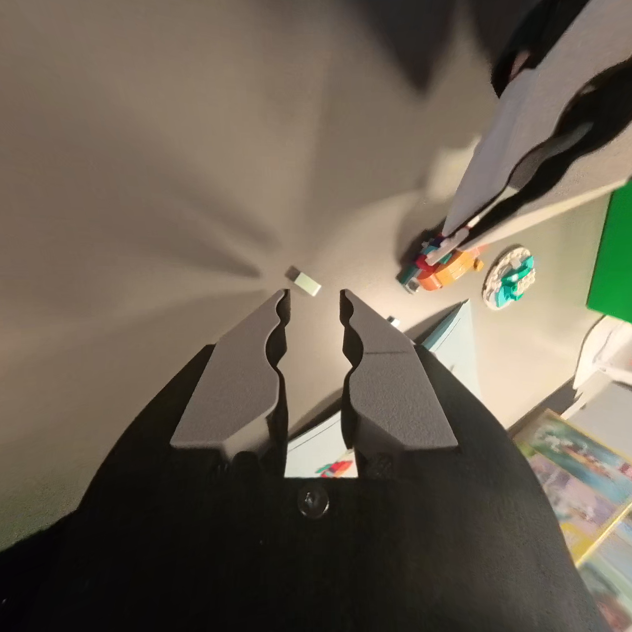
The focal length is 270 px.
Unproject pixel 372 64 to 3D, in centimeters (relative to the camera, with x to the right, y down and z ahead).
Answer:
(2.9, -13.0, 13.7)

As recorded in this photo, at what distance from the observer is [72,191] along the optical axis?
10.7cm

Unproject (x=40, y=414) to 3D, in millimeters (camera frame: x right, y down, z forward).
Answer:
(-138, 50, 133)

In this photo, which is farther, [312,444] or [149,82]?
[312,444]

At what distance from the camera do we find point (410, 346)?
9.4cm

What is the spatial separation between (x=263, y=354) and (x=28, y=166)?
113 millimetres

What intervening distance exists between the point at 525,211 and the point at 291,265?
11.6cm

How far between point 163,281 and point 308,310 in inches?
3.41

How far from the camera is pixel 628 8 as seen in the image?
9.1 centimetres

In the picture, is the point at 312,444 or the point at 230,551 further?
the point at 312,444

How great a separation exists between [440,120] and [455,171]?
35mm

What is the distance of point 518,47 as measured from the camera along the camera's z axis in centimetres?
11.9

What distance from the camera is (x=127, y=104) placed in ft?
0.341

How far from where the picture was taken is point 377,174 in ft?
0.533

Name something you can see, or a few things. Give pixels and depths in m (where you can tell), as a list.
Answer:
- small multicoloured lego model (441,270)
- green bin (612,260): 0.324 m

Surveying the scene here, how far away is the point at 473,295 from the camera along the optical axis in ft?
0.841

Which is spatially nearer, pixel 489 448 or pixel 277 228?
pixel 489 448

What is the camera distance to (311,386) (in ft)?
0.686
